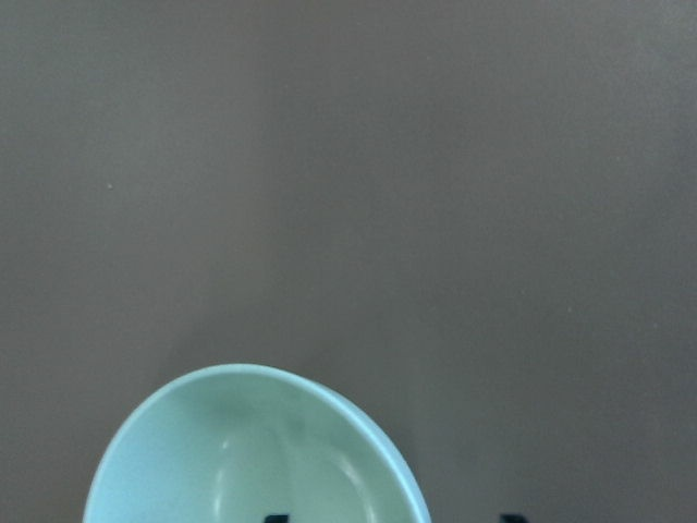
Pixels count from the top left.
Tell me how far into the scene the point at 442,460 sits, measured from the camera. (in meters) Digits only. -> 0.198
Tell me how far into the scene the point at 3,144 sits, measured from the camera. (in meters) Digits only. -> 0.323
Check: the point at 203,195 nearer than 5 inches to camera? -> No
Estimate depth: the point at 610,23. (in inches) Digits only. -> 7.9
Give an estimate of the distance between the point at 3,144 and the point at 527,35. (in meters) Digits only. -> 0.319
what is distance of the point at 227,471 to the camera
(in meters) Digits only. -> 0.218
